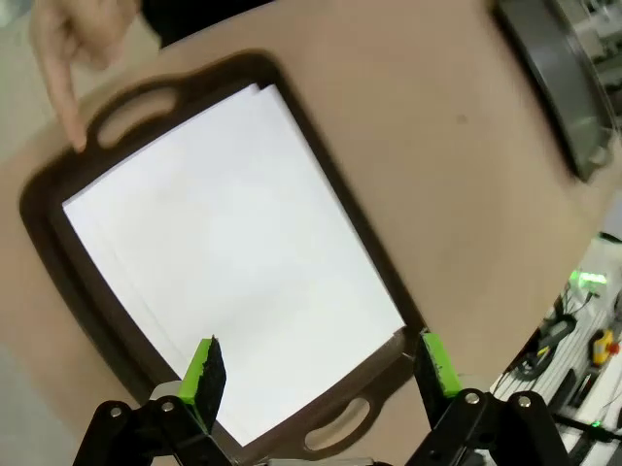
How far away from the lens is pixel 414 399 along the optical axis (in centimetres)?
39.6

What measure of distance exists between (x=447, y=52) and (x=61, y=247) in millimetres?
524

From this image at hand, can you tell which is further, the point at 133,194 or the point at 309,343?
the point at 309,343

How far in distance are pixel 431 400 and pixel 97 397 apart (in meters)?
0.325

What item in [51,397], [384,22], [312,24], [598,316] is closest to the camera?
[51,397]

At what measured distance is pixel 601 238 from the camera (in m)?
0.712

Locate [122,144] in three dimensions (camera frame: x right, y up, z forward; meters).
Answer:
(-0.176, 0.086, 0.292)

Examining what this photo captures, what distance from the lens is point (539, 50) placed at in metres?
0.498

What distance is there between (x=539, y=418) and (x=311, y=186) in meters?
0.300

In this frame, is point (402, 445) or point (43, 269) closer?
point (43, 269)

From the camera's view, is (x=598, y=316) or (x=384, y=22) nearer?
(x=384, y=22)

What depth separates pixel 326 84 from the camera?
1.180 feet

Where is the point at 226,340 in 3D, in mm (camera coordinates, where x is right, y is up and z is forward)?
(-80, -101, 323)

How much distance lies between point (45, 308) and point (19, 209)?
99 millimetres

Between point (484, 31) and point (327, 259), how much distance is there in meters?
0.452

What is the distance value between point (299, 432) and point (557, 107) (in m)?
0.672

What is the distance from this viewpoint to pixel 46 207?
0.266 meters

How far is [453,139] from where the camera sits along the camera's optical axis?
41.7 cm

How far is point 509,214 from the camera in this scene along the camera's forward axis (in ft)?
1.482

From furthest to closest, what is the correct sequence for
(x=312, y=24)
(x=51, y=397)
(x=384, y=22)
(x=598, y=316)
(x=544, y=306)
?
(x=598, y=316) > (x=544, y=306) > (x=384, y=22) > (x=312, y=24) > (x=51, y=397)

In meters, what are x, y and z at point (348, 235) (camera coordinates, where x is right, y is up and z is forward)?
(0.040, 0.000, 0.362)

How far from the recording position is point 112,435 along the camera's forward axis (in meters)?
0.071

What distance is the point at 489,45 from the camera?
1.481 ft
